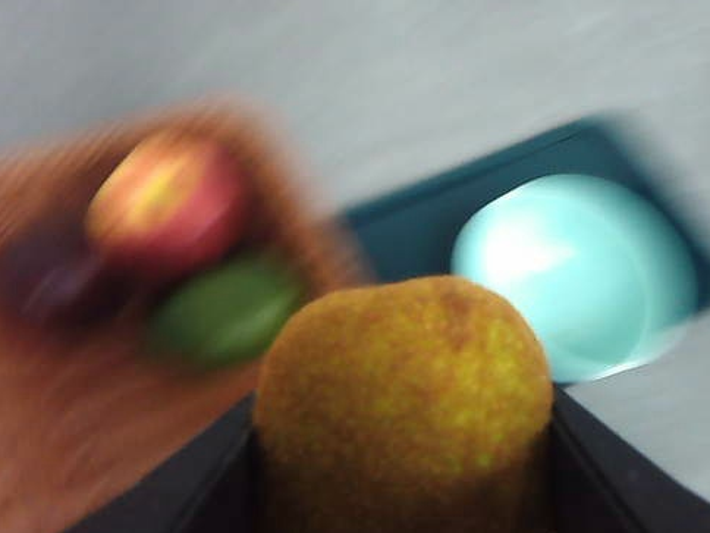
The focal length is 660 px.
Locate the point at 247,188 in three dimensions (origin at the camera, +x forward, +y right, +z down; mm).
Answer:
(390, -62, -45)

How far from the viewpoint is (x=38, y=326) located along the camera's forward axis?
34.2 cm

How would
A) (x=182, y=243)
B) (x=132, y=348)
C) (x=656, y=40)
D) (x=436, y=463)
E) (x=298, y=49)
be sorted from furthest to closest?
1. (x=656, y=40)
2. (x=298, y=49)
3. (x=132, y=348)
4. (x=182, y=243)
5. (x=436, y=463)

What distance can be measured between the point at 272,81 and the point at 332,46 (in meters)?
0.058

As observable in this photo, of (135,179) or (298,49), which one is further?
(298,49)

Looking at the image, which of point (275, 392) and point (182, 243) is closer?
point (275, 392)

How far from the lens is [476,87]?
507 mm

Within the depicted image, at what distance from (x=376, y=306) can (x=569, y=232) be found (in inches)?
14.71

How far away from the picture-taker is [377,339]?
0.329 feet

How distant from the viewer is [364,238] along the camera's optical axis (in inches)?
17.23

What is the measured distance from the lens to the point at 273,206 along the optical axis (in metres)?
0.377

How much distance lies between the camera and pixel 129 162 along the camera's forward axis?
1.172ft

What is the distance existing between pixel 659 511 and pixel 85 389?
349mm

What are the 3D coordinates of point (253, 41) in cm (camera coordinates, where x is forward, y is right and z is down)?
(50.2, -7.6, -16.8)

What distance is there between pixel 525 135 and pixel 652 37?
16.9 cm

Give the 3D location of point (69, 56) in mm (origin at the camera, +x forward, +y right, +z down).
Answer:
(477, -197, -146)

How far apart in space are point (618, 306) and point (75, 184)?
33.7cm

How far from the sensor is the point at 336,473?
0.095m

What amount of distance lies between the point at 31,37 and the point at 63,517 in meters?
0.326

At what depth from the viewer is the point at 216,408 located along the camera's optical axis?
1.236 feet

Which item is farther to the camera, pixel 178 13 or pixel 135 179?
pixel 178 13

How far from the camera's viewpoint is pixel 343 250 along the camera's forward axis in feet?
1.418

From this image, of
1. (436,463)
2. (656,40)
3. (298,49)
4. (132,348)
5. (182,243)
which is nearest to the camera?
(436,463)
